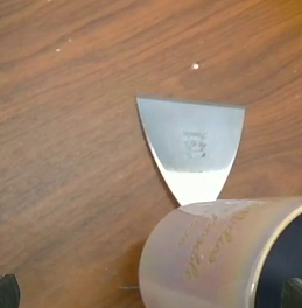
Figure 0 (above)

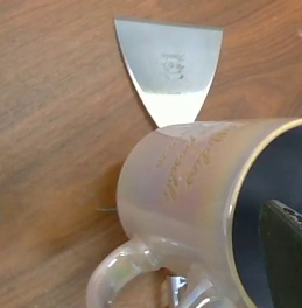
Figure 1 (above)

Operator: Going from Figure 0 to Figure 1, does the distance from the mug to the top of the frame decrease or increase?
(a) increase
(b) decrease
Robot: b
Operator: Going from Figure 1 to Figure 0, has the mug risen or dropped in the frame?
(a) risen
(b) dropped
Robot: b
